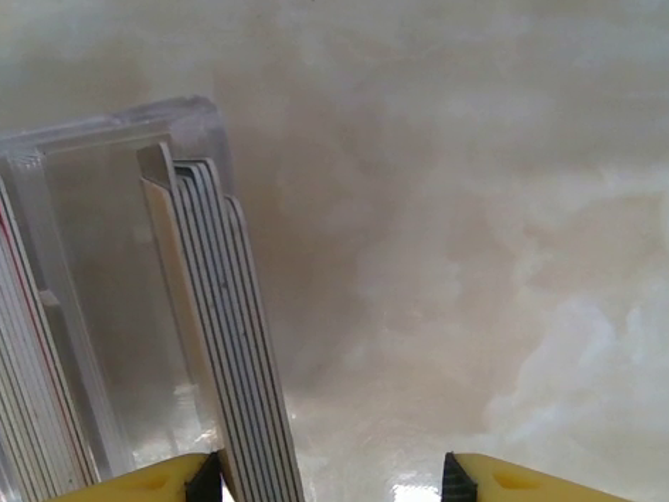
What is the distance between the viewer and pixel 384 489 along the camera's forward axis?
159mm

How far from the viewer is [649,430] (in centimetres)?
15.6

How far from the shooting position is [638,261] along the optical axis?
0.145 metres

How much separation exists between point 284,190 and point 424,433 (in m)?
0.078

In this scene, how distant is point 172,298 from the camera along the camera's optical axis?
0.474ft

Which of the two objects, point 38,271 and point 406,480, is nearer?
point 38,271

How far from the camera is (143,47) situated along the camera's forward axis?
5.17 inches

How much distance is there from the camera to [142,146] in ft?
0.444

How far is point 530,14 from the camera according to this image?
13.1 cm

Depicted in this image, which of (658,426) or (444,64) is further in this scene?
(658,426)

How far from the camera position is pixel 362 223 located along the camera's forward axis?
14.1 centimetres

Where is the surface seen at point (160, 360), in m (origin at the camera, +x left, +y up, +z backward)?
(0.047, -0.030, -0.149)

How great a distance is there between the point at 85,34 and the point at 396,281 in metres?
0.095

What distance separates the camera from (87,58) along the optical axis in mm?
132

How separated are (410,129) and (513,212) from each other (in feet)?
0.110

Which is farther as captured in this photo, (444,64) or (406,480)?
(406,480)

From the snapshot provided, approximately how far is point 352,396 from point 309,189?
58 millimetres

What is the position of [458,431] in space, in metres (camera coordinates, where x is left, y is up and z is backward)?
(-0.035, -0.051, -0.155)

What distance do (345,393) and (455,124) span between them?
0.076 metres

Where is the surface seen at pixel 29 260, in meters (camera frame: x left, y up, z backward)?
(0.075, -0.002, -0.136)

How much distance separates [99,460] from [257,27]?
0.120 metres
